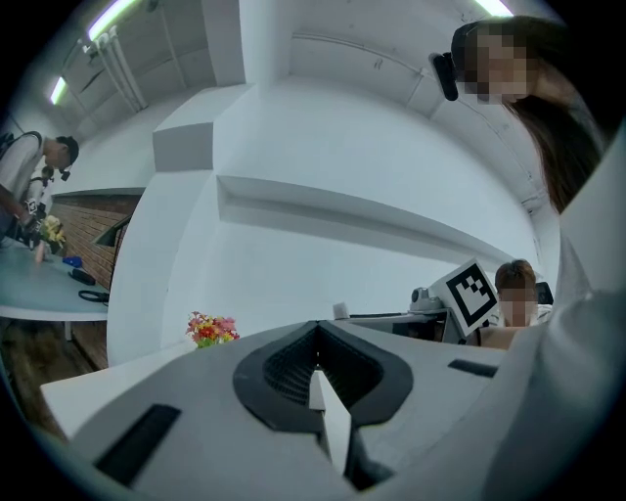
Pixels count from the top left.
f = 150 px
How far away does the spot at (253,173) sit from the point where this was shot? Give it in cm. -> 57.2 cm.
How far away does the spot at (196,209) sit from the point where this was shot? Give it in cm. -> 47.5 cm.
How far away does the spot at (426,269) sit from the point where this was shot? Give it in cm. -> 73.0 cm.
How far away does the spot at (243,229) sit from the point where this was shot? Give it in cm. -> 66.3 cm.
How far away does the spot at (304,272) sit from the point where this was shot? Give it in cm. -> 64.5 cm.
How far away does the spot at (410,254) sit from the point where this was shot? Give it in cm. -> 73.9 cm.
